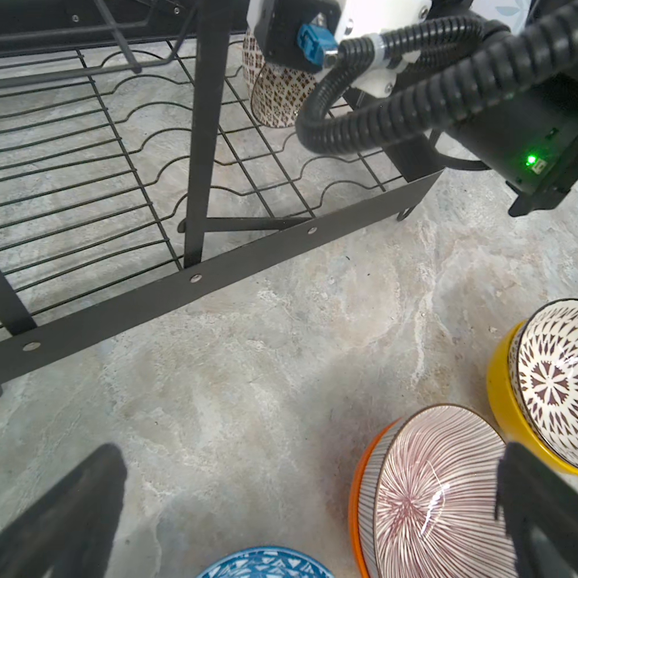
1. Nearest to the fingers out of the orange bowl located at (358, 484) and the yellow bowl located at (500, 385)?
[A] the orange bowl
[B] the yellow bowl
[A] the orange bowl
